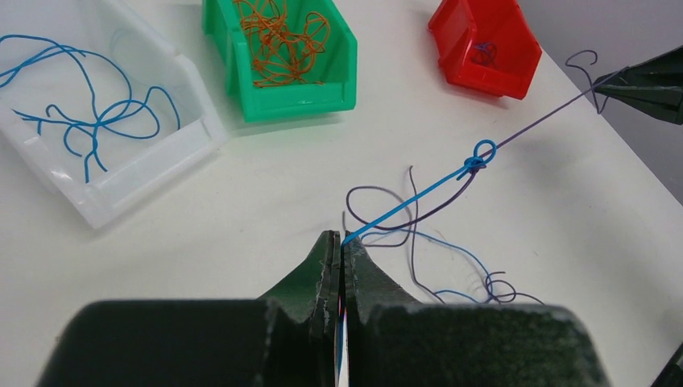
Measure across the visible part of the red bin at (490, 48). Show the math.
Real span ≈ 14.1 cm
Opposite edges: (438, 49), (540, 49)
Apparent span = 540 − 438 = 102 px
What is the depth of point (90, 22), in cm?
29.2
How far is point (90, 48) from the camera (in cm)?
31.5
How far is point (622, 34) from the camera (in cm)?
61.8
